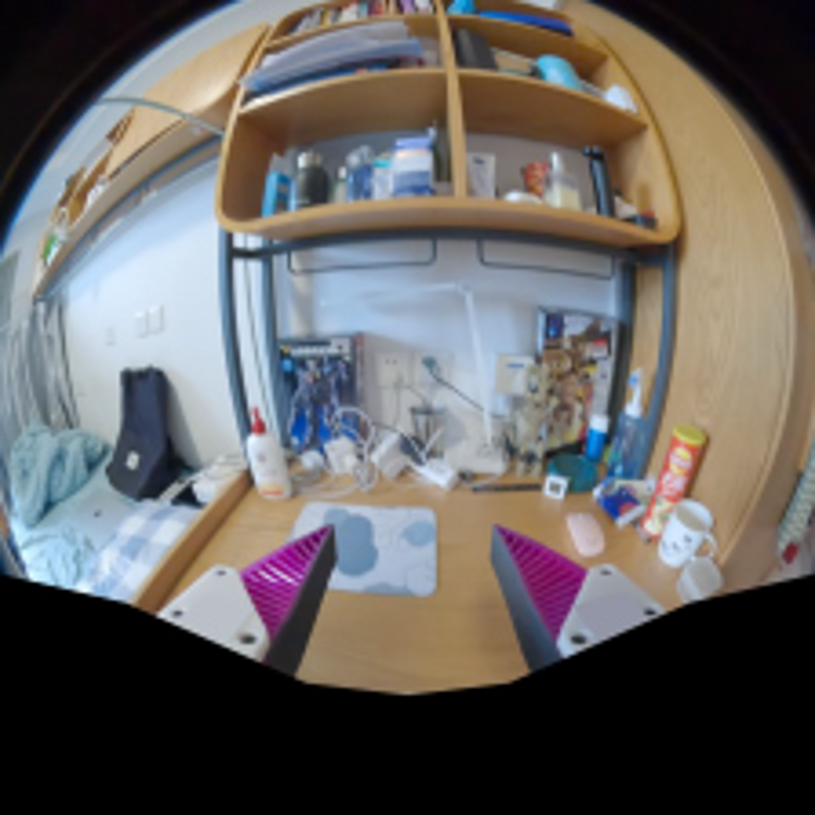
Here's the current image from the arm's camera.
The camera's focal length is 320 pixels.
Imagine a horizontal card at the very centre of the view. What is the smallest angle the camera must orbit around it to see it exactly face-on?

69°.

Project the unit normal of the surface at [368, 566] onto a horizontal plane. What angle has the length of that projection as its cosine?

89°.

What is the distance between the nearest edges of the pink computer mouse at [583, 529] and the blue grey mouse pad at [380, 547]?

24cm.

